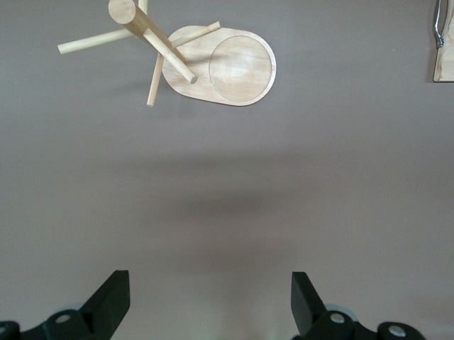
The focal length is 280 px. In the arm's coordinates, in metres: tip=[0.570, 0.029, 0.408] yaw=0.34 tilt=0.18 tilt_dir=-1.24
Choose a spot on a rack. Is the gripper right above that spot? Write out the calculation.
Rack: pixel (237, 66)
Going straight down, the gripper lands at: (223, 149)
Offset right in the image ≈ 0.030 m
Offset up in the image ≈ 0.157 m
Image right, in the arm's axes = (cos(yaw), sin(yaw)) = (cos(0.34), sin(0.34)) = (0.943, 0.333)
Image up, in the arm's axes = (-sin(yaw), cos(yaw)) = (-0.333, 0.943)
Move = offset right * image right + offset up * image up = 0.030 * (0.943, 0.333) + 0.157 * (-0.333, 0.943) = (-0.024, 0.158) m
Goal = tip + move = (0.570, 0.029) + (-0.024, 0.158) = (0.546, 0.187) m
Length of the move = sqrt((-0.024)^2 + 0.158^2) = 0.160 m
Lined up (within 0.02 m)? 0.160 >= 0.02, so no
